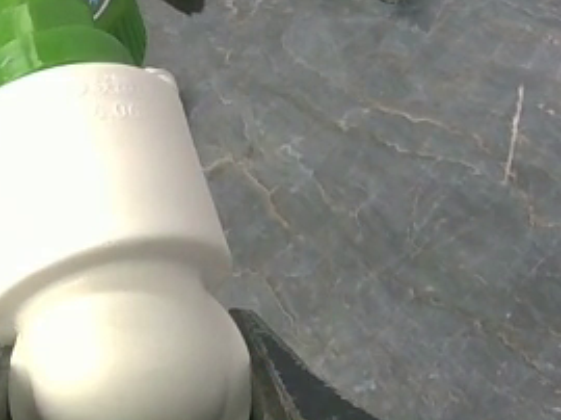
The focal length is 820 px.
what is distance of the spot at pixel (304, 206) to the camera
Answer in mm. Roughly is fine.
478 mm
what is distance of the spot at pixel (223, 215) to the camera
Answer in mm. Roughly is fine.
498 mm
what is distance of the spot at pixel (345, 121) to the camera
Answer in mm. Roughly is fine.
507 mm
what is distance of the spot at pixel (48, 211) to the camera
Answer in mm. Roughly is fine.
103 mm
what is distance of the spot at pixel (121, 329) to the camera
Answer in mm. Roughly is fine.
104 mm
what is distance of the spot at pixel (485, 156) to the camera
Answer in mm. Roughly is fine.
454 mm
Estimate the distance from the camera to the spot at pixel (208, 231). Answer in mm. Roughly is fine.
114 mm
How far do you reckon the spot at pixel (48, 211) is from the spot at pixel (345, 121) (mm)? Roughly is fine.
413 mm
